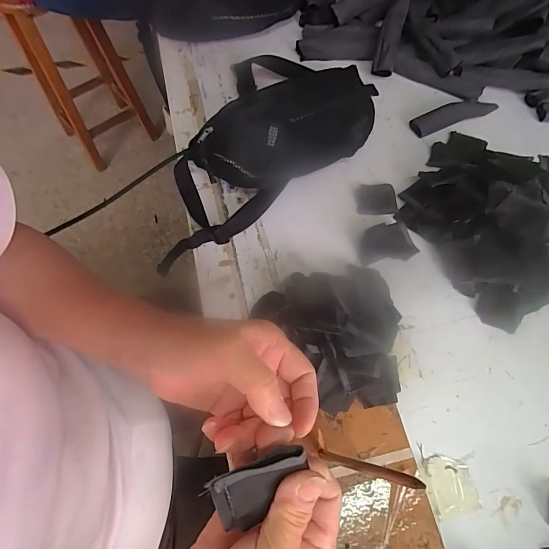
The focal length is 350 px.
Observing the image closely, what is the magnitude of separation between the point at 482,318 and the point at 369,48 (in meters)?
0.484

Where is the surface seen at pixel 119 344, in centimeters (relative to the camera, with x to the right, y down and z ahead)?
(-9.8, 4.4, 22.1)

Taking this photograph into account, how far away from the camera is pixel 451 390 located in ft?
1.278

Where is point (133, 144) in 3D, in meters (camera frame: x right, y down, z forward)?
(-0.610, -0.563, 1.519)

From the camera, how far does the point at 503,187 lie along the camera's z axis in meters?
0.406

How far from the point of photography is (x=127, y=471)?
32.0cm

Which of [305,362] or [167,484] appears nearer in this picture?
[305,362]

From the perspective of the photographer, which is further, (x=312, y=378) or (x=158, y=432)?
(x=158, y=432)

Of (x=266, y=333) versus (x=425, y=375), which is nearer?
(x=266, y=333)

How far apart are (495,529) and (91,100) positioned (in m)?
1.976

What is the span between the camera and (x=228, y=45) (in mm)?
606

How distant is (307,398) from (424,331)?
25.3cm

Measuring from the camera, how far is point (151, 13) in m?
0.641

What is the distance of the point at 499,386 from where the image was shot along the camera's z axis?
0.393 m

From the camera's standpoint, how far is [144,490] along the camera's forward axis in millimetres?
335

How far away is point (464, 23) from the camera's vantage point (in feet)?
1.879

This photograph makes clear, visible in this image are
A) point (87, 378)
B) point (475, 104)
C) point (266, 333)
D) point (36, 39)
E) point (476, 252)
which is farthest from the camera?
point (36, 39)

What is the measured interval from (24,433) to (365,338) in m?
0.297

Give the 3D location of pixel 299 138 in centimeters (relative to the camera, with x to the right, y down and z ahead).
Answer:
(3.3, -17.9, 46.0)

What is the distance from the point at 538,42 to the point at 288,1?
413 mm

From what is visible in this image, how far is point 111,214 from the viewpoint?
1.424 m

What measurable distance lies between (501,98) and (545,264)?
352 mm

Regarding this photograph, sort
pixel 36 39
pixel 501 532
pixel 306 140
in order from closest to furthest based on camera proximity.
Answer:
1. pixel 501 532
2. pixel 306 140
3. pixel 36 39
